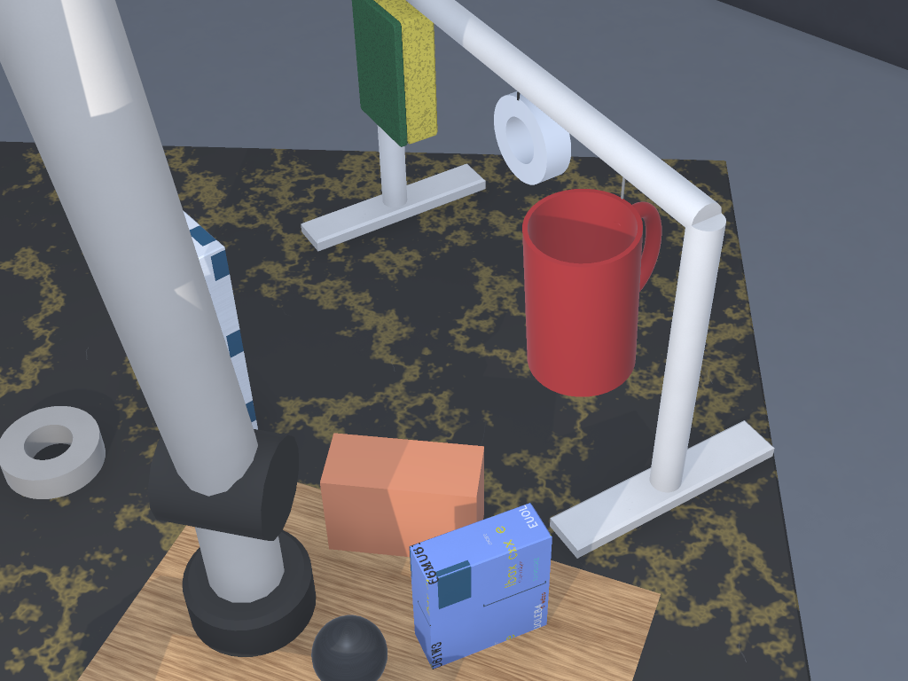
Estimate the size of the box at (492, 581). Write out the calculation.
Actual size ≈ 8.2 cm
Edges: (413, 610), (550, 561)
Size in the image = √((550 − 413)² + (610 − 561)²) = 145 px
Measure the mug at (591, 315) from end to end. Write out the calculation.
Actual size ≈ 12.6 cm
Edges: (591, 189), (591, 395)
Size in the image = 395 − 189 = 206 px
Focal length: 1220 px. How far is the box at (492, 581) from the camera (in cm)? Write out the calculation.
Distance from the camera = focal length × actual size / size in the image = 1220 × 8.2 / 145 = 69.0 cm
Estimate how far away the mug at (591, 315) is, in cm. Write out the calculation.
Distance from the camera = focal length × actual size / size in the image = 1220 × 12.6 / 206 = 74.6 cm
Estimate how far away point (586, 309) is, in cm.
69.4
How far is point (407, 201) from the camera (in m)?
1.015
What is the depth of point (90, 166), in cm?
44.7
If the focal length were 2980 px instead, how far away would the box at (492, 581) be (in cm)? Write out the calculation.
Distance from the camera = focal length × actual size / size in the image = 2980 × 8.2 / 145 = 168.5 cm
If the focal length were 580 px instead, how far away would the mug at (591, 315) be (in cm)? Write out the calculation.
Distance from the camera = focal length × actual size / size in the image = 580 × 12.6 / 206 = 35.5 cm
